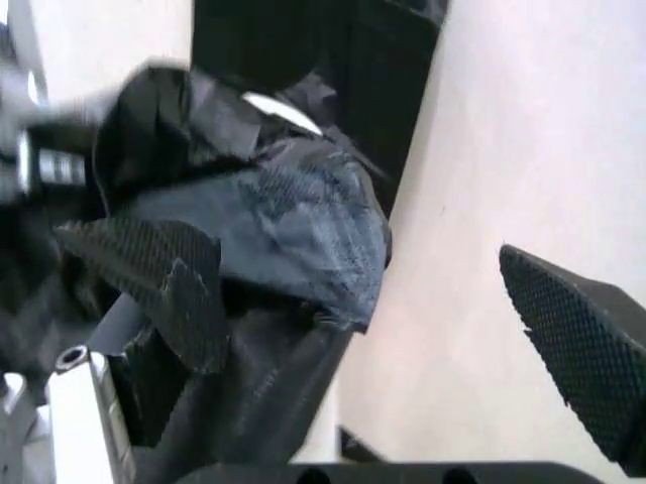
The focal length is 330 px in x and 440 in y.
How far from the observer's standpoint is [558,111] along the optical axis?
319mm

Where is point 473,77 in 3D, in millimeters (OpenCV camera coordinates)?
(161, -131, 341)

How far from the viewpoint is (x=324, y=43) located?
359 mm

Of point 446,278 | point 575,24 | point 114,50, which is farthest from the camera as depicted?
point 114,50

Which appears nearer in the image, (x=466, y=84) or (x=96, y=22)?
(x=466, y=84)

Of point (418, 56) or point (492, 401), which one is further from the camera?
point (492, 401)

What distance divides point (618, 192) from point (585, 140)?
5.1 cm

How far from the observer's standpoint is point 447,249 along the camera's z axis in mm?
418

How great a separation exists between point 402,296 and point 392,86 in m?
0.234

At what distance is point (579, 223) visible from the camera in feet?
1.126

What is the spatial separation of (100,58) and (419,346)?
2.129 ft

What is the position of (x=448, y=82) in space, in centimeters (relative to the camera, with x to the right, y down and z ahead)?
(14.0, -13.1, 35.4)

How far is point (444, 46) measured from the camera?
34.5 centimetres

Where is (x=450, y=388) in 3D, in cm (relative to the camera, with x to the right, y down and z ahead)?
(19.6, 16.4, 48.8)

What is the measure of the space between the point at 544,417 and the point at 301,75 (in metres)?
0.466

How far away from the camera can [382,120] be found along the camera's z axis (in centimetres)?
33.9

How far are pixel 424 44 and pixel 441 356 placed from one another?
1.075ft

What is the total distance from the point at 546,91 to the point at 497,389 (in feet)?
0.983

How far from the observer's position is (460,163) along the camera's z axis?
1.233ft

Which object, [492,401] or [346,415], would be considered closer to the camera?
[492,401]

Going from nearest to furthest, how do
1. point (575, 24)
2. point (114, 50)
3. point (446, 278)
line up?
point (575, 24) < point (446, 278) < point (114, 50)

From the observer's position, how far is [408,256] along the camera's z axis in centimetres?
44.6

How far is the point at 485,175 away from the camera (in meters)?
0.368
